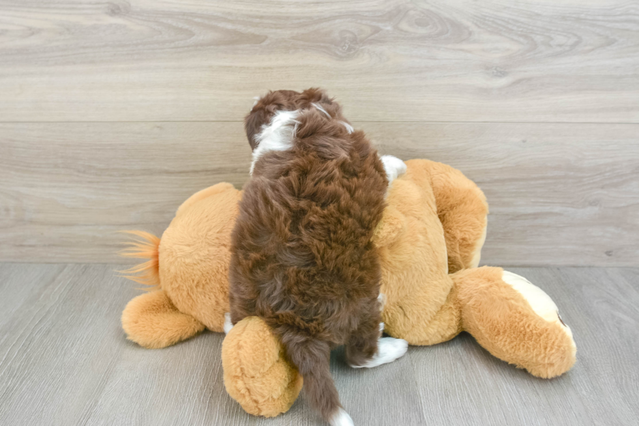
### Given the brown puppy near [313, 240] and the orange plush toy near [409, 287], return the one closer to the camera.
the brown puppy

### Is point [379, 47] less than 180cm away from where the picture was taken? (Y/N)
Y

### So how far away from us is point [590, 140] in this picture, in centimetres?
83.9cm

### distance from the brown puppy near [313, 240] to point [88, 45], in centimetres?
49.6cm

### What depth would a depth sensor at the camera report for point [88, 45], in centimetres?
81.6cm

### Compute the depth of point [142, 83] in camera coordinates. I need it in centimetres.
82.9cm

